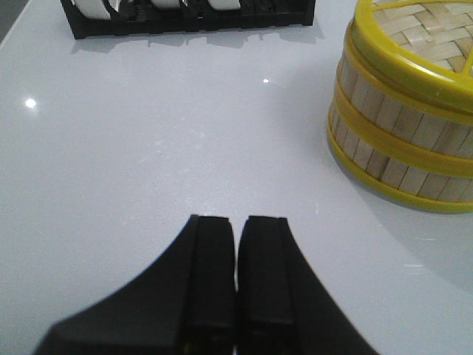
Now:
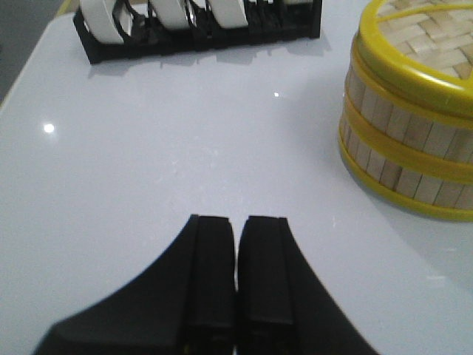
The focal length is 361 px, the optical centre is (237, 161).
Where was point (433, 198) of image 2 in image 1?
[418, 189]
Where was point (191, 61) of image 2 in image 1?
[180, 41]
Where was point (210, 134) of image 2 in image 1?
[198, 117]
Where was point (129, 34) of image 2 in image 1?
[117, 10]
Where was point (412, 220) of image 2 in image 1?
[395, 210]
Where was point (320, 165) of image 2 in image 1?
[308, 153]
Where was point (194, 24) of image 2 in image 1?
[185, 4]
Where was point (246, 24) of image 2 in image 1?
[238, 6]
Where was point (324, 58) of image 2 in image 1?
[316, 46]
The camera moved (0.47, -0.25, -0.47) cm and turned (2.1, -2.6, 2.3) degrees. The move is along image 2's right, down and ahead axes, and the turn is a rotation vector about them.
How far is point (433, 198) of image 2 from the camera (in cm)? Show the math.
Same point in image 1: (418, 189)
Lens distortion: small
With the camera's turn undone = (418, 189) rotated by (-2.1, 2.6, -2.3) degrees = (441, 195)
Shift in x = 441 - 433 = 8 px, too small to triangulate
Depth ≈ 35.2 cm
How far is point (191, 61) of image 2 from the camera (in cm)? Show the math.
Same point in image 1: (180, 41)
Lens distortion: small
With the camera's turn undone = (180, 41) rotated by (-2.1, 2.6, -2.3) degrees = (193, 58)
Shift in y = 58 - 61 = -3 px, too small to triangulate
Depth ≈ 62.1 cm
